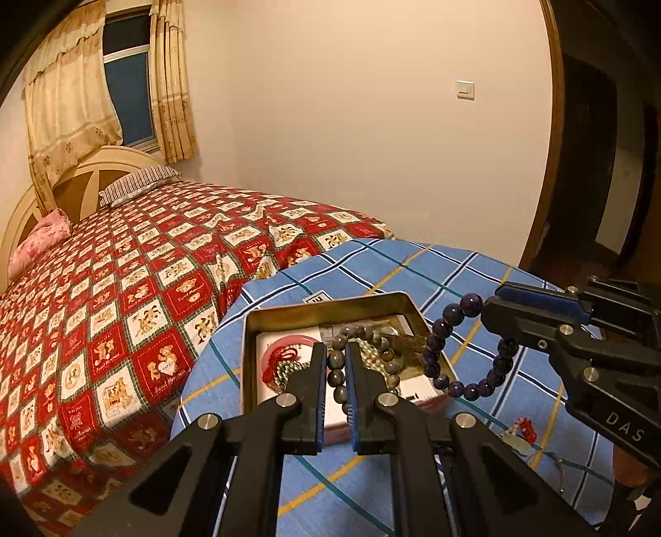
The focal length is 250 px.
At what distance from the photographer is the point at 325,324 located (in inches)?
12.60

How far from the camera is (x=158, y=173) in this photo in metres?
1.348

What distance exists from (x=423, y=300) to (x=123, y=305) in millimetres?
527

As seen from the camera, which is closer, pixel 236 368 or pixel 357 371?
pixel 357 371

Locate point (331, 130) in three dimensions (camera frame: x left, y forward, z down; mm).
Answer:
(10, 1381, -961)

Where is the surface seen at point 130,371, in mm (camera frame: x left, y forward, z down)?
(290, 263, 124)

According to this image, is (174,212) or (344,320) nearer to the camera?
(344,320)

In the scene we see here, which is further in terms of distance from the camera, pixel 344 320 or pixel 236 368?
pixel 344 320

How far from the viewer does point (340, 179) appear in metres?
1.550

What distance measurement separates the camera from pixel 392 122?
113.2cm

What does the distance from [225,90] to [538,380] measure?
2679 mm

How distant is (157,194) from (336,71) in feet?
4.190

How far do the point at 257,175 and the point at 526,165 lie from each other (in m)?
2.026

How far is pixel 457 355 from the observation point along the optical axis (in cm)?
27.4

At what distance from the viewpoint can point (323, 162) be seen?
155.1 cm

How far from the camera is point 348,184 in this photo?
5.012ft

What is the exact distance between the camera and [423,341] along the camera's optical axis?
0.244 meters
